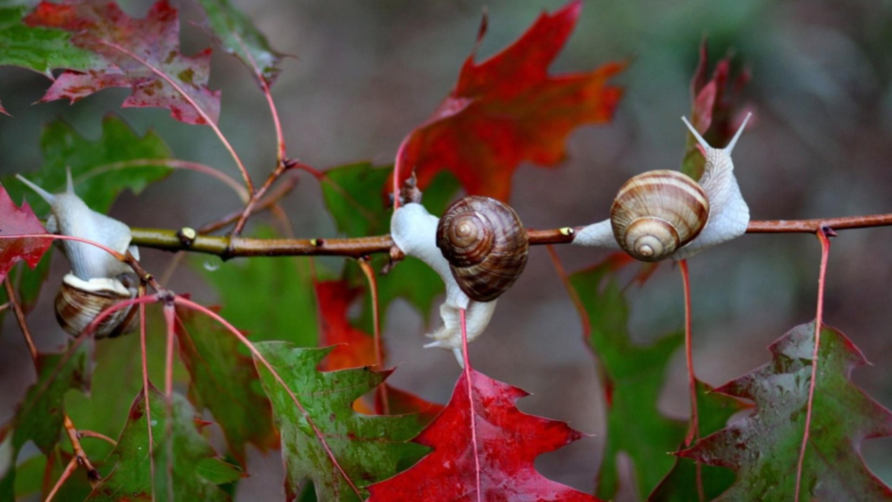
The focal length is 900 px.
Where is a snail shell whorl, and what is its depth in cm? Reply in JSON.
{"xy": [482, 246], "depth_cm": 29.2}
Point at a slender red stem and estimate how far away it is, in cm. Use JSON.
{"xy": [691, 374], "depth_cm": 30.9}
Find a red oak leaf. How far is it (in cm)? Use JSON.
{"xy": [494, 449], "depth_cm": 27.0}
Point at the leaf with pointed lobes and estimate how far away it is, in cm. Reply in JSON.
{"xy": [628, 381], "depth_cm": 36.7}
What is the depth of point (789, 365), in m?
0.271
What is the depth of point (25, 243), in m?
0.274
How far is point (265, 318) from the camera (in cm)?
42.5
